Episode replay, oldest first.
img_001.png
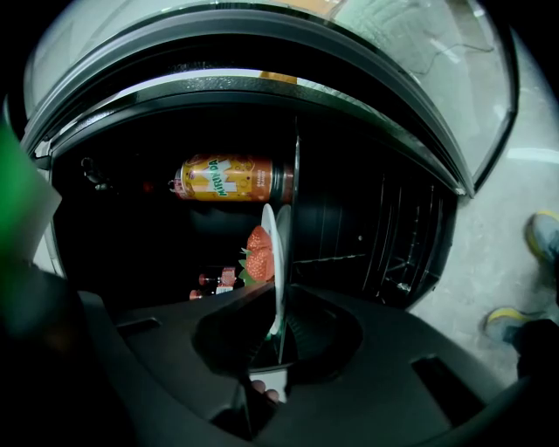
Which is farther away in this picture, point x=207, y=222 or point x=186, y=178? Point x=207, y=222.
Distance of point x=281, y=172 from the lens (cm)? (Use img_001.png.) 15.3 centimeters.
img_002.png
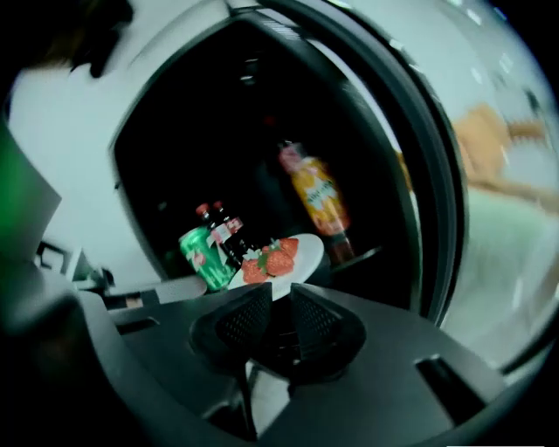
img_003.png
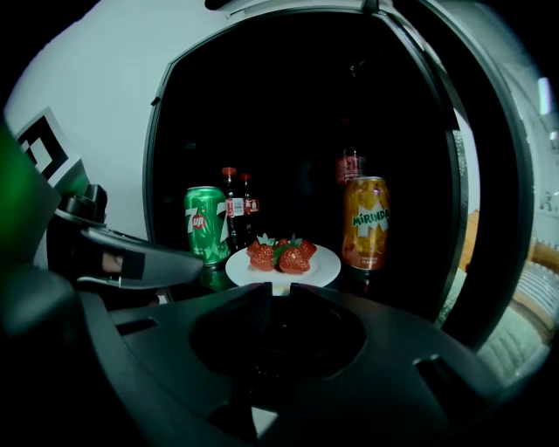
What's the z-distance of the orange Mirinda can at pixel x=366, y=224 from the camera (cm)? 13.5 centimeters.
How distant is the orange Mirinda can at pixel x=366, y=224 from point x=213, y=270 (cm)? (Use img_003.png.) 21.0 centimeters.
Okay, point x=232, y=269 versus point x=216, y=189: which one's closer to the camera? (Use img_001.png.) Point x=216, y=189.
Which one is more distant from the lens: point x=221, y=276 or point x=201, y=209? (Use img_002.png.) Point x=201, y=209.
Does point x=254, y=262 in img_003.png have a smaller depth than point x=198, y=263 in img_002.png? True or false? True.
